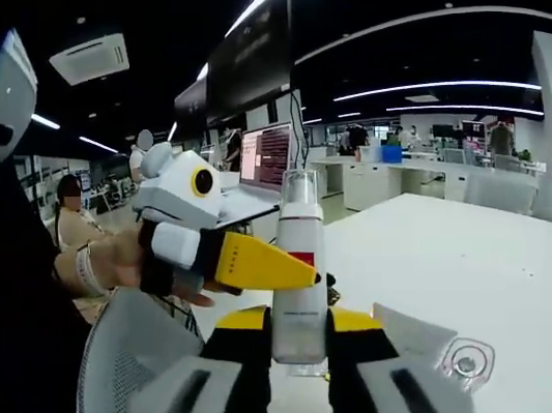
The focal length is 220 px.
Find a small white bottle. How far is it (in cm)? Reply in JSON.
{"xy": [297, 310], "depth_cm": 10.1}
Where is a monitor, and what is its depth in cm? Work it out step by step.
Pixel: (265, 147)
Edge pixels: (261, 188), (268, 126)
Size in pixels = √((268 − 261)² + (188 − 126)²) = 62 px
Real size ≈ 21.5 cm
Depth = focal length × real size ÷ size in pixels = 220 × 21.5 ÷ 62 = 76.3 cm
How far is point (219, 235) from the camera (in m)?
0.108
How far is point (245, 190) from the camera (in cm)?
83.2
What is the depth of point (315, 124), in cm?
504.1
